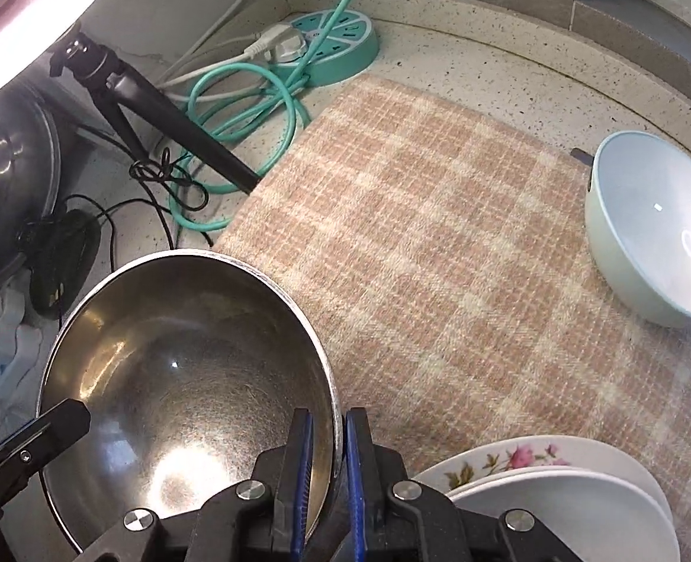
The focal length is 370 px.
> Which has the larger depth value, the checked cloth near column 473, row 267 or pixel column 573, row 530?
The checked cloth near column 473, row 267, I'd say.
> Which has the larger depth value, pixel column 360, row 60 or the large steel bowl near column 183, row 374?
Pixel column 360, row 60, I'd say.
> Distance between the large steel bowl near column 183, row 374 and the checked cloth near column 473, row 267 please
It's about 16.3 centimeters.
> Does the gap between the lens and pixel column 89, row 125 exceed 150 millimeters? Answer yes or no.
yes
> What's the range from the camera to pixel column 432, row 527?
About 6.0 centimeters from the camera.
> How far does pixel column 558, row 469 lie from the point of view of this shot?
Close to 11.0 centimeters.
